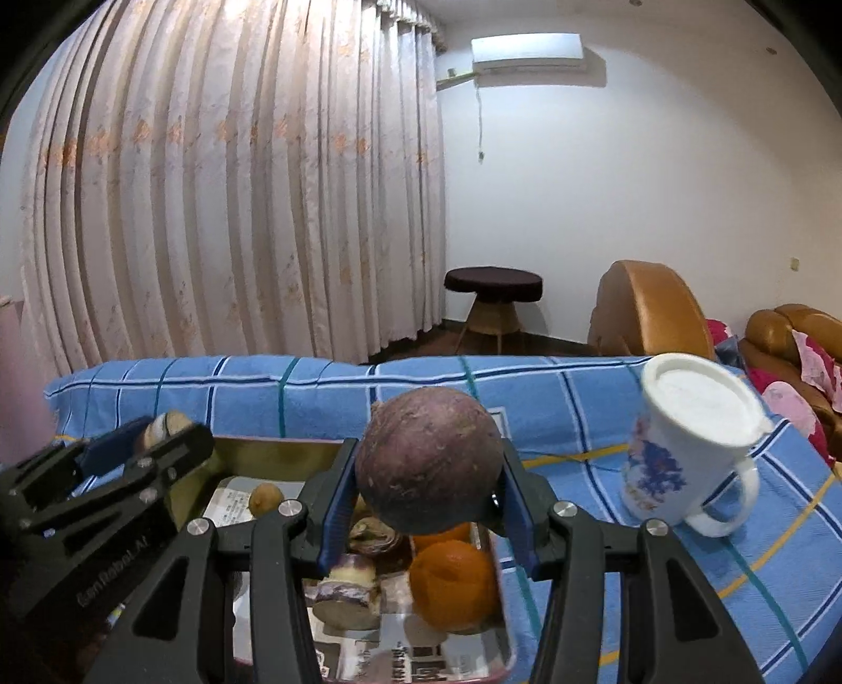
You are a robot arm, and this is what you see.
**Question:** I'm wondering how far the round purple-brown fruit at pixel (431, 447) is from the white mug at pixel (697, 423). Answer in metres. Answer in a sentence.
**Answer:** In the real scene, the white mug at pixel (697, 423) and the round purple-brown fruit at pixel (431, 447) are separated by 0.154 m, point to point.

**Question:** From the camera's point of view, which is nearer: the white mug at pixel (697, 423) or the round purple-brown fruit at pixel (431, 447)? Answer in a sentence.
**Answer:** Weighing the white mug at pixel (697, 423) against the round purple-brown fruit at pixel (431, 447) for camera distance, the nearer is the round purple-brown fruit.

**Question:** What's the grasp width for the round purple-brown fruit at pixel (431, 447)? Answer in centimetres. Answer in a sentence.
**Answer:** Measured across, the round purple-brown fruit at pixel (431, 447) comes to 4.2 cm.

